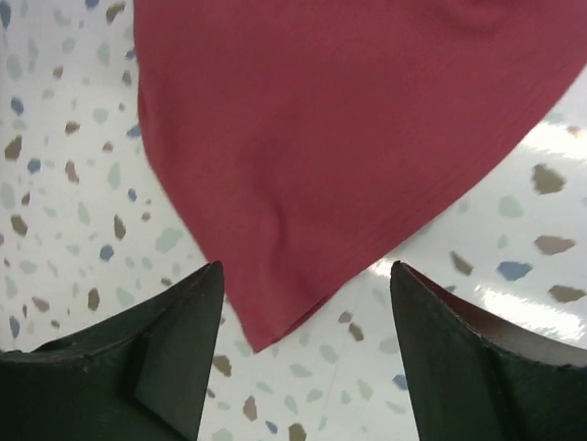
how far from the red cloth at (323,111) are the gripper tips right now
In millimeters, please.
141 mm
